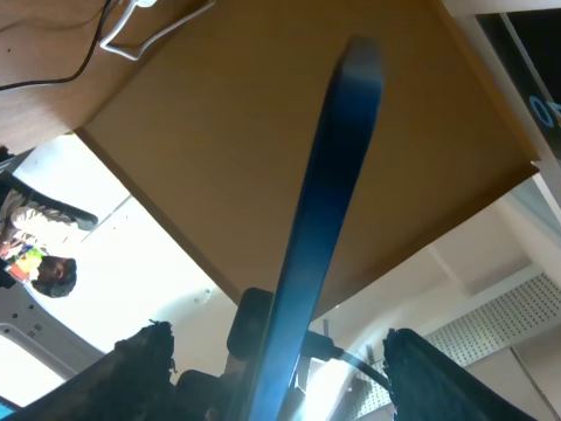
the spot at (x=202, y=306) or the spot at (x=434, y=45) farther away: the spot at (x=202, y=306)
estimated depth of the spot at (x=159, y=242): 2.69 m
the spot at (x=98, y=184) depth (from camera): 2.42 m
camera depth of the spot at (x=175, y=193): 0.97 m
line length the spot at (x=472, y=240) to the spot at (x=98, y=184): 2.45 m
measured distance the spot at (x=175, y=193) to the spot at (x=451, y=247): 2.09 m
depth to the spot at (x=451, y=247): 2.50 m
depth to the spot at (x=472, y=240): 2.47 m
